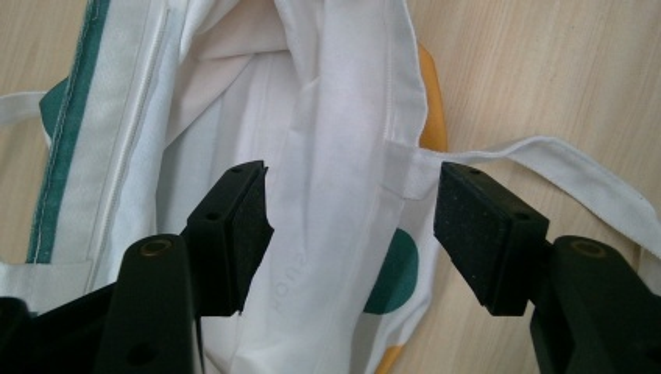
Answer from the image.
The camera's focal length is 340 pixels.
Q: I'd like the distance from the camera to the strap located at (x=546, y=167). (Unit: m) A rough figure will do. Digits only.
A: 0.20
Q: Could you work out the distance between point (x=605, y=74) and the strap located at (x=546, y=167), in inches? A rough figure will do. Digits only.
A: 3
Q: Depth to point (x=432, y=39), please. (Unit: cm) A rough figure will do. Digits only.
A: 22
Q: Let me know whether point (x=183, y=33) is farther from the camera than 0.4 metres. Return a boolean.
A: False
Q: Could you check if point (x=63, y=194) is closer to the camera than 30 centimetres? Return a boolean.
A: True
